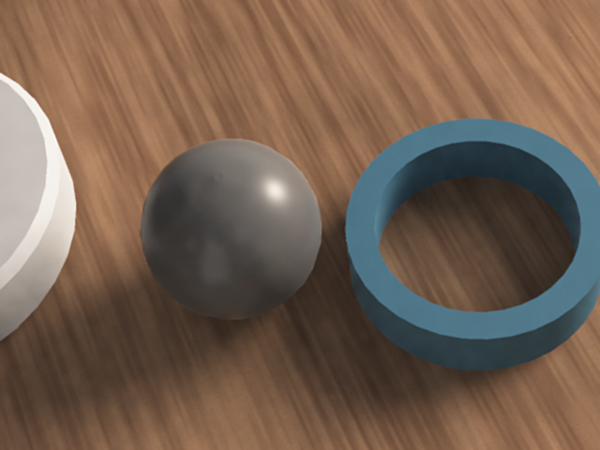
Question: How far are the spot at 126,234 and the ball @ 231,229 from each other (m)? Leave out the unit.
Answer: 0.089

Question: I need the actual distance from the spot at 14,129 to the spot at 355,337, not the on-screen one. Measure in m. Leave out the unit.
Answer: 0.157

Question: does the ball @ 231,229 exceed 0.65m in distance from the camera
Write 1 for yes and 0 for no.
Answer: 0

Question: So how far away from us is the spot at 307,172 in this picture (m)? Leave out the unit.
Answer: 0.555

